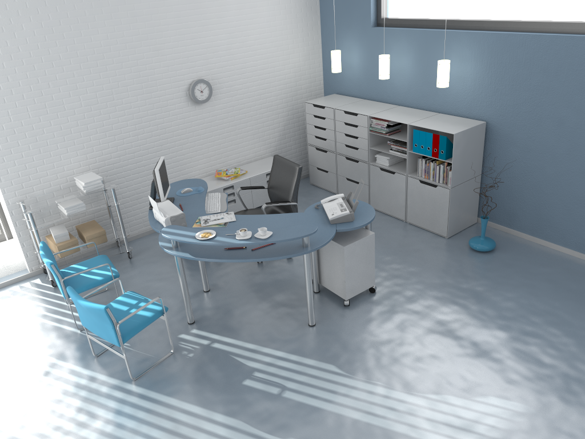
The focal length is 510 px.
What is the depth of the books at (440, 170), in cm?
527.5
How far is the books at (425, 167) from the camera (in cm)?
542.1
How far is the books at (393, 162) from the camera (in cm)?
592.2
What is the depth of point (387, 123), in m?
5.679
